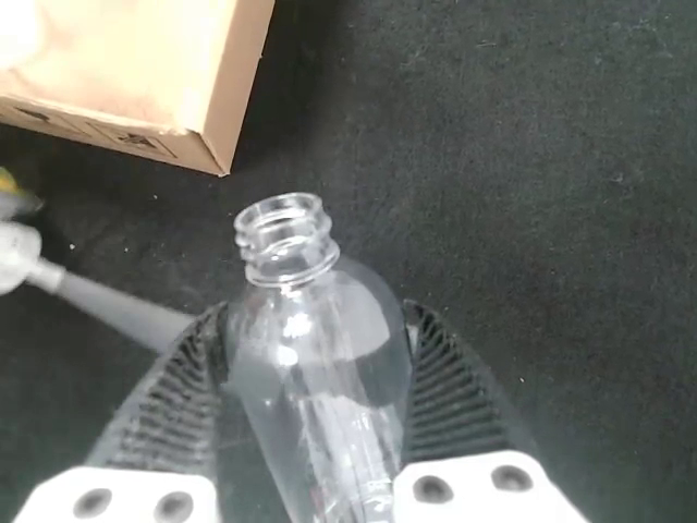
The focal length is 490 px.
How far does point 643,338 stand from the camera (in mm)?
190

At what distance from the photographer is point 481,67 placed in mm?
200

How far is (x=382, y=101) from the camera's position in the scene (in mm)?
198

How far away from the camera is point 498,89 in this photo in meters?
0.199

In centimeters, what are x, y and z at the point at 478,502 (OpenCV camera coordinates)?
(2.0, 3.6, 7.3)

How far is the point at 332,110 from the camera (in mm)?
198

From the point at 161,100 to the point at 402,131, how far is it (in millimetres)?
95

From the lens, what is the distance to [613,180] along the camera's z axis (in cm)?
19.5

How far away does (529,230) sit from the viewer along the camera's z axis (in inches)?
7.61

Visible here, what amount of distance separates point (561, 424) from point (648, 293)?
0.199ft

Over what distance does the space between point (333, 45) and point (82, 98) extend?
10.1 cm

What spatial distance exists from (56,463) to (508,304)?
0.593 ft

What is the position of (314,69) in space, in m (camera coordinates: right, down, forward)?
(-0.011, -0.075, 0.199)

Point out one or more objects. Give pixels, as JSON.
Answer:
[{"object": "uncapped clear bottle", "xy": [284, 235]}]

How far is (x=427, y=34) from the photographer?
0.201m
